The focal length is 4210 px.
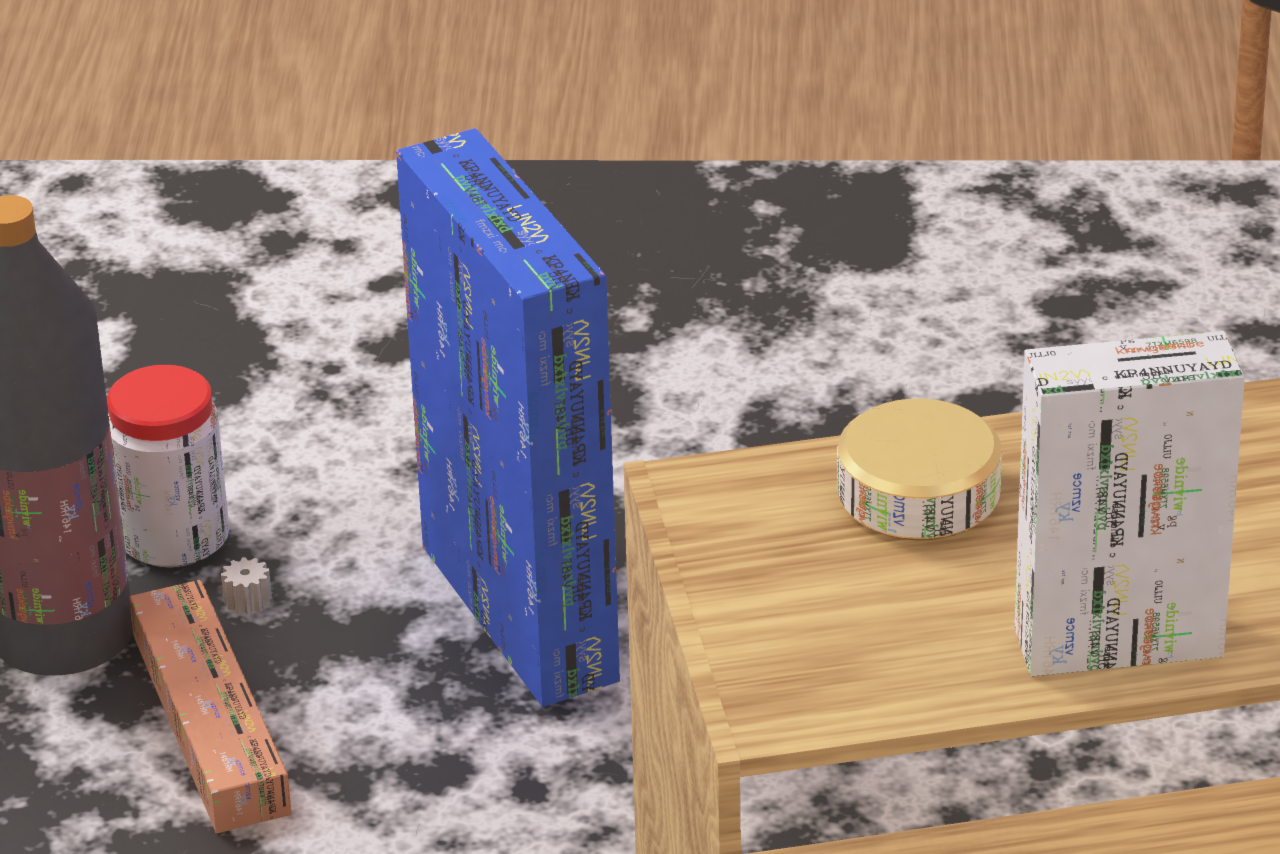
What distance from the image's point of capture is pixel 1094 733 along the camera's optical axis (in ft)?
8.228

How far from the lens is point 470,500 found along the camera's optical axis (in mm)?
2553

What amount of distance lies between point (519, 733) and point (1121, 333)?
22.38 inches

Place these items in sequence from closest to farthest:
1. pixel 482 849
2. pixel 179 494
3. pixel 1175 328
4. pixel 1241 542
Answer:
pixel 1241 542
pixel 482 849
pixel 179 494
pixel 1175 328

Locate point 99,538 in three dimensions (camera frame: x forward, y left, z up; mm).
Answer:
(2534, 325, -67)

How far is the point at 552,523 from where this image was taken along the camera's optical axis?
8.081 ft

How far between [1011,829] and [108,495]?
1.889 feet

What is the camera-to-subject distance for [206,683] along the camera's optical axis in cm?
251.4

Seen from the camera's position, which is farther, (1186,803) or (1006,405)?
(1006,405)

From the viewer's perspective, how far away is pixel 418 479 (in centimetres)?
263.7

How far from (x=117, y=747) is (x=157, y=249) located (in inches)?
21.23

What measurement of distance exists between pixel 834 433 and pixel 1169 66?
79.88 inches

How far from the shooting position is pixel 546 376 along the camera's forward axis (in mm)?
2402

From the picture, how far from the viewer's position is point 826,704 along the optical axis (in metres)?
2.070

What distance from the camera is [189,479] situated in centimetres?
261.7

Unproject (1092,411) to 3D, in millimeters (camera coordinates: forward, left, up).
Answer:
(1991, -214, 7)

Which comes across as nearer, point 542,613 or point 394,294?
point 542,613
